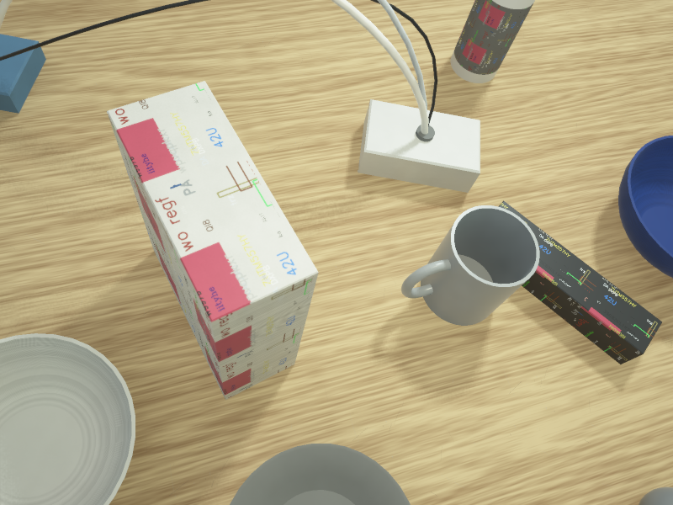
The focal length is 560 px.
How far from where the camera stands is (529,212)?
24.46 inches

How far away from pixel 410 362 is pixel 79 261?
1.070 ft

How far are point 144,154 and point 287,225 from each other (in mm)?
102

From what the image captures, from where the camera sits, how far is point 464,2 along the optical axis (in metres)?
0.768

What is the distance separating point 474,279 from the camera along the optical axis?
465mm

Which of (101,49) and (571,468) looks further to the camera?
(101,49)

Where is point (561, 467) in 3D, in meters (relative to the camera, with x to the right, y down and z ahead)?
(0.202, 0.193, 0.499)

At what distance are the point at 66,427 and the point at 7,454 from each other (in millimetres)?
46

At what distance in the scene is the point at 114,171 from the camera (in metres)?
0.572

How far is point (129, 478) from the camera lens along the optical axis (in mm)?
447

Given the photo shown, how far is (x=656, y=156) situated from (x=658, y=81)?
18.5cm

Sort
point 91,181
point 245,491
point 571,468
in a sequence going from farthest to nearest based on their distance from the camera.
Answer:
1. point 91,181
2. point 571,468
3. point 245,491

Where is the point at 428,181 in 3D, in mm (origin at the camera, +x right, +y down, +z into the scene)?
(101, -78, 610)

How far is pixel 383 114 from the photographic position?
1.974ft

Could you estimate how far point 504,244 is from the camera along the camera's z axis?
0.531 m

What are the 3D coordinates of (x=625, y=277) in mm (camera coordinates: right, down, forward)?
(312, 27, 600)

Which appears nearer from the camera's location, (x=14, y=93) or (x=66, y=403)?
(x=66, y=403)

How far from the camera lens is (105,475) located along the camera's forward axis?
1.408 ft

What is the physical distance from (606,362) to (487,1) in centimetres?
40.1

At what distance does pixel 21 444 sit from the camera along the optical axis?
1.456 feet

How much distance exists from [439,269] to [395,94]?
0.284 metres

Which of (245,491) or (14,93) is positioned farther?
(14,93)

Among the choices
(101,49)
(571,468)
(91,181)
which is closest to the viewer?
(571,468)
